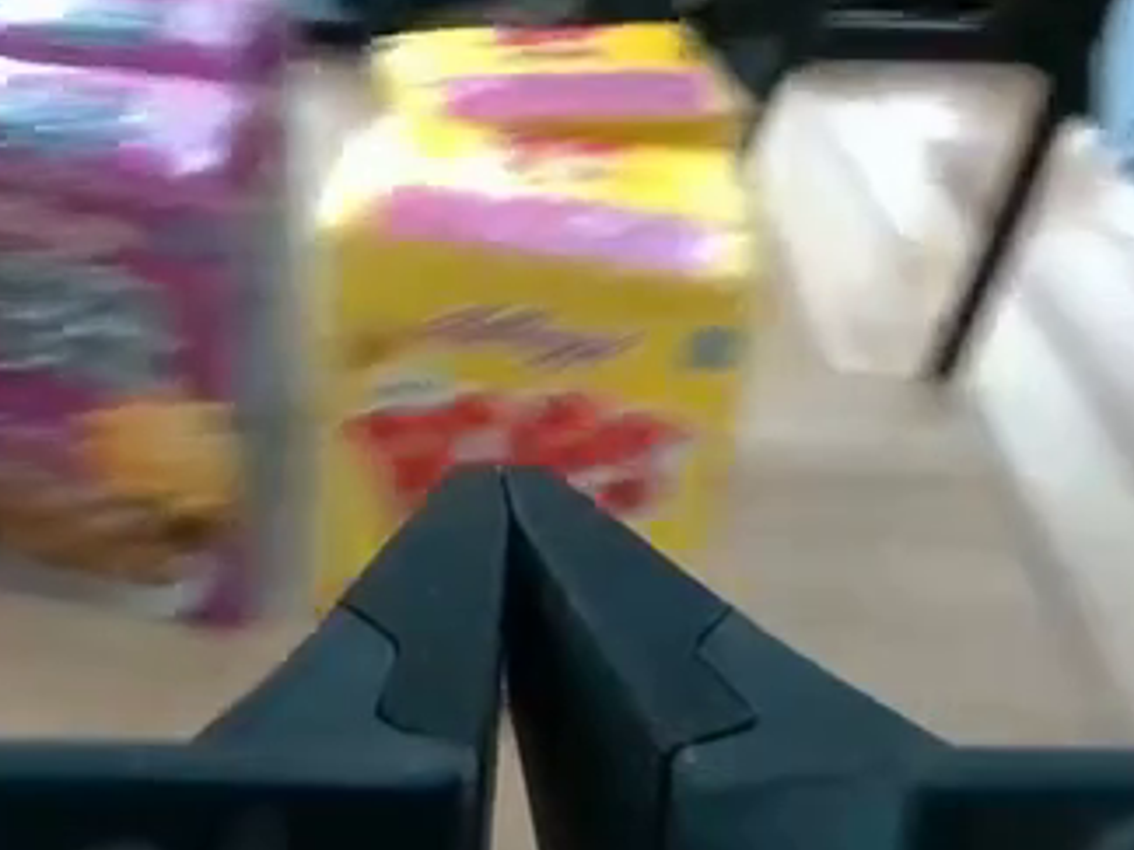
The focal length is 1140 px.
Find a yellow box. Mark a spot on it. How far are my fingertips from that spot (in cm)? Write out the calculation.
Where the fingertips would meet: pixel (512, 519), depth ≈ 11.0 cm
Yellow box: pixel (533, 260), depth ≈ 18.8 cm
Forward = object depth − fingertip depth = 18.8 − 11.0 = 7.8 cm
Right of the fingertips ≈ 1.1 cm
Down from the fingertips ≈ -2.9 cm
Total distance = √(forward² + right² + down²) = √(7.8² + 1.1² + (-2.9)²) = 8.4 cm
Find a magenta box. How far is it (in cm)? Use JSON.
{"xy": [68, 194], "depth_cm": 20.2}
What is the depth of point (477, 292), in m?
0.193
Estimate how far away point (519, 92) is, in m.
0.220
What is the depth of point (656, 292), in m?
0.187
